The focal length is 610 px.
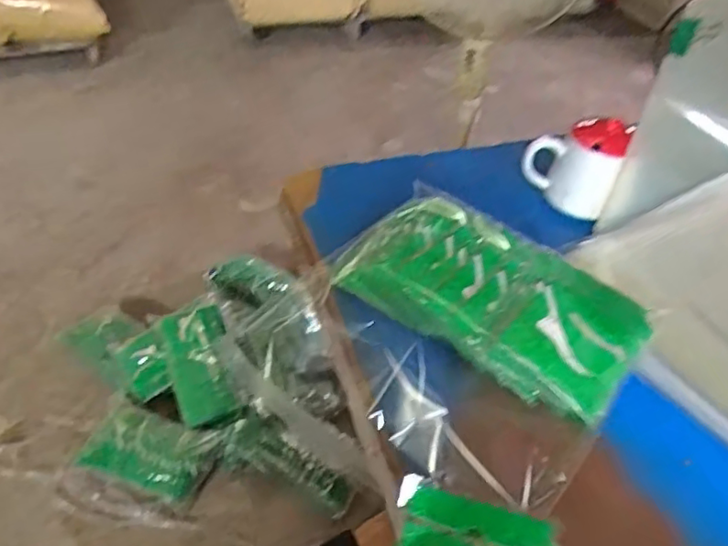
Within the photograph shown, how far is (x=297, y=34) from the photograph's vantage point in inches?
96.75

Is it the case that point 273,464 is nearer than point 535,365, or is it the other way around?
point 535,365

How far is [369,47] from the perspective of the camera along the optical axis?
2.495 metres

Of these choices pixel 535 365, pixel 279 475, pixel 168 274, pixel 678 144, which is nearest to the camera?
pixel 535 365

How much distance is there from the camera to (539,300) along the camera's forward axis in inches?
21.86

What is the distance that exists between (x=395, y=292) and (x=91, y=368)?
1.080 meters

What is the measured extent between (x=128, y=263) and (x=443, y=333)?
138.2 centimetres

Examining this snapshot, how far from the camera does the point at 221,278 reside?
1.589 m

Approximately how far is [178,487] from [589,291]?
37.35 inches

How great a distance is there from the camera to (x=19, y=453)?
4.115 feet

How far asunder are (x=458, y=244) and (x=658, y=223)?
0.821 ft

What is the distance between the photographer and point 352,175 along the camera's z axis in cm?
74.2

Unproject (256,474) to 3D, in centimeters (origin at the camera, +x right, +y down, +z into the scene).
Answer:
(-21.5, 40.1, 120.9)

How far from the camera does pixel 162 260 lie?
171.1 centimetres

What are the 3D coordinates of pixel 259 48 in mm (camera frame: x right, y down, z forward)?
(-404, -874, 2359)

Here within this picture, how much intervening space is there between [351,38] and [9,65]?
4.398 ft

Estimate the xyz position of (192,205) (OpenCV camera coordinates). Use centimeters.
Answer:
(-53.6, -21.0, 189.3)

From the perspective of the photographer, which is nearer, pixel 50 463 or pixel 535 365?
pixel 535 365

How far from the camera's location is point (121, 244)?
1778 mm

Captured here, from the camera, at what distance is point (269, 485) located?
1195 millimetres

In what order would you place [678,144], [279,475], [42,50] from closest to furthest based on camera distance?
[678,144], [279,475], [42,50]

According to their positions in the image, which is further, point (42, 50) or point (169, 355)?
point (42, 50)

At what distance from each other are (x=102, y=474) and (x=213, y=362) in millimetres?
304
